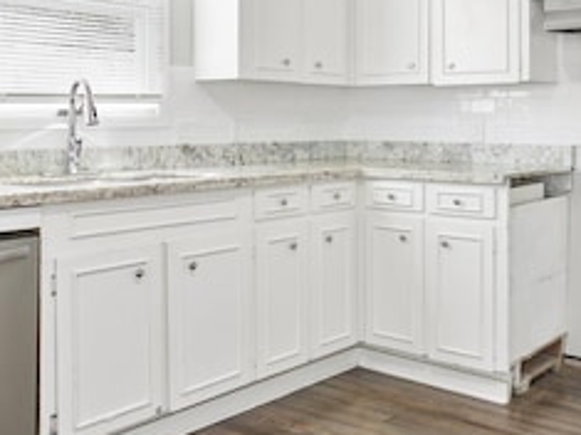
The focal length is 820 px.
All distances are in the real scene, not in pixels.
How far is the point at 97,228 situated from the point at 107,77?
1.06 m

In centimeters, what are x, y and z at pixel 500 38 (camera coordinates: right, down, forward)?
(102, -87, 383)

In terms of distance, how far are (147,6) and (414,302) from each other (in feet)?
6.02

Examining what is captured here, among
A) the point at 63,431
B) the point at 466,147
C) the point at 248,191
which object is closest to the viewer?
the point at 63,431

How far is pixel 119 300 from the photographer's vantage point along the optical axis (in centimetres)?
300

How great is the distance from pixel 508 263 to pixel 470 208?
11.2 inches

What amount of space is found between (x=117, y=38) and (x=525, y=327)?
223cm

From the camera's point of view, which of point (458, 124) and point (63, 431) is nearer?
point (63, 431)

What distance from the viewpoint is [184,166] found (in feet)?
13.1

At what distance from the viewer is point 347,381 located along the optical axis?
12.8ft

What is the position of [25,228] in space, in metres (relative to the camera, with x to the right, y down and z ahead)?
(-0.80, 0.03, 2.71)

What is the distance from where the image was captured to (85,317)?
2.90 metres

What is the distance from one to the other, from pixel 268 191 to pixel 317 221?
360 mm

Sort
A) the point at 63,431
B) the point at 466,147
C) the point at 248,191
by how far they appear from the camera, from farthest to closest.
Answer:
the point at 466,147 > the point at 248,191 > the point at 63,431

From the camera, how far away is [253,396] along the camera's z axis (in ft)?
11.8

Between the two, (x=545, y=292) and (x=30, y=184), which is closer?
(x=30, y=184)

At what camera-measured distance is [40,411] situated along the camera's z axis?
2.82m

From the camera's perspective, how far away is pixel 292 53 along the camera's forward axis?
4.16 metres

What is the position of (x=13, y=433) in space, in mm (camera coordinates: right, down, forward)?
(-831, 657, 2745)

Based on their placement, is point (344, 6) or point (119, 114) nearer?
point (119, 114)

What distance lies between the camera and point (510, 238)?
11.4 feet

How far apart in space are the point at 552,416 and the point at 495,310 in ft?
1.61

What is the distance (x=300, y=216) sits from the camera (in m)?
3.68
